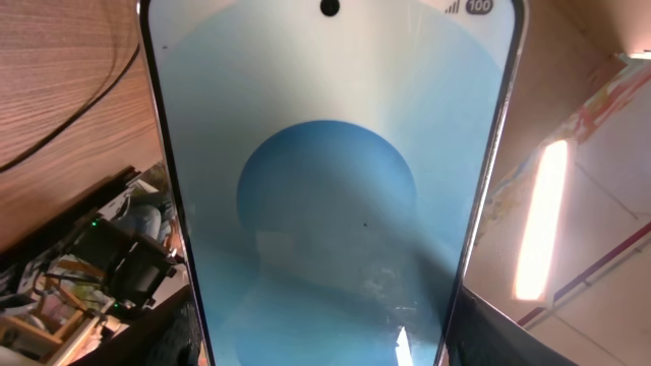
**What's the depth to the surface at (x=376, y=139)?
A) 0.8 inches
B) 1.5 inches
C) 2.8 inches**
C)

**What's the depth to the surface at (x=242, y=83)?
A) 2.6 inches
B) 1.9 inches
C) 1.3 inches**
A)

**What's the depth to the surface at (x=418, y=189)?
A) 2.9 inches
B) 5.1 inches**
A)

